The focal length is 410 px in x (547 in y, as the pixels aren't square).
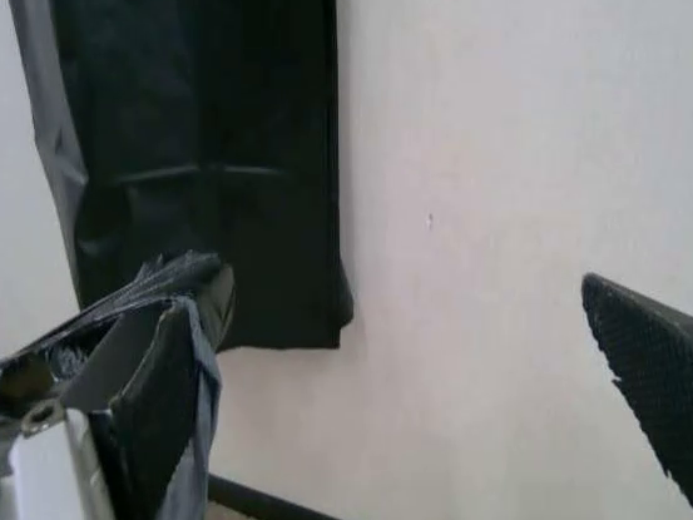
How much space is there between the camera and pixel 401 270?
0.363 metres

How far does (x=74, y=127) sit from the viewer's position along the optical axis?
11.35 inches

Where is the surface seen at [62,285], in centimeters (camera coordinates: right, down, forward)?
(-38.3, 2.6, 55.8)

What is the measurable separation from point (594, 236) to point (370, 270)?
181 millimetres

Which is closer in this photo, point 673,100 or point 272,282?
point 673,100

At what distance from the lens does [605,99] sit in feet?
0.835

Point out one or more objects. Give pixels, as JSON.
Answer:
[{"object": "bag", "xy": [148, 346]}]

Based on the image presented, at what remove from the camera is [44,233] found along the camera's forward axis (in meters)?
0.520

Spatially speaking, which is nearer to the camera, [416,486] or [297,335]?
[297,335]

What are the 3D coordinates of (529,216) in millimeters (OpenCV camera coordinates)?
(139, -25, 303)

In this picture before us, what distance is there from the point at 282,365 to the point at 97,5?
312mm

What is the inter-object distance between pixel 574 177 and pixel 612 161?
23 millimetres

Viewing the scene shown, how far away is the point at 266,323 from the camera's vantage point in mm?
380

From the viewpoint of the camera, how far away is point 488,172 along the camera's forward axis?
0.300 metres

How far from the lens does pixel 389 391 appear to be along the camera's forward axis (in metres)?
0.436

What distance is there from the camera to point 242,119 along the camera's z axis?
310 millimetres

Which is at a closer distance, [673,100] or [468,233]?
[673,100]

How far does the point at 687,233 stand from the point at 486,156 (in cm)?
14.1
